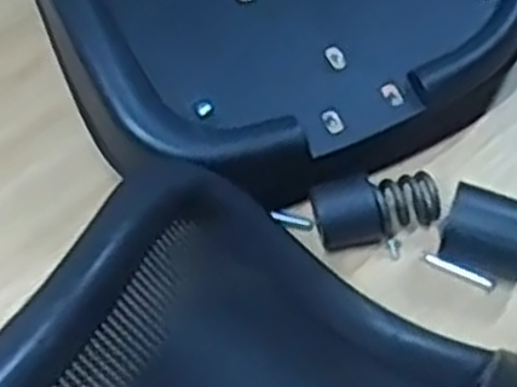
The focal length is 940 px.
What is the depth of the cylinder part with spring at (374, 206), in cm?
69.9
